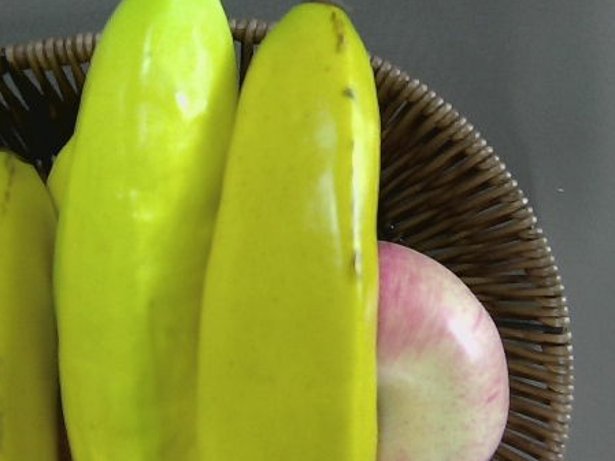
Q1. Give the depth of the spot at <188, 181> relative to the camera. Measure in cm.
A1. 14.4

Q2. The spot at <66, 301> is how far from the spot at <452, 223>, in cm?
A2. 13.0

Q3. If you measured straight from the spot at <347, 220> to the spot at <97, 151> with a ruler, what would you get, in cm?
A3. 5.9

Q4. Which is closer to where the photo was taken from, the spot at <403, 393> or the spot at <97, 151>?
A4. spot at <97, 151>

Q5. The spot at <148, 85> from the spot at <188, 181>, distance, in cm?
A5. 2.4

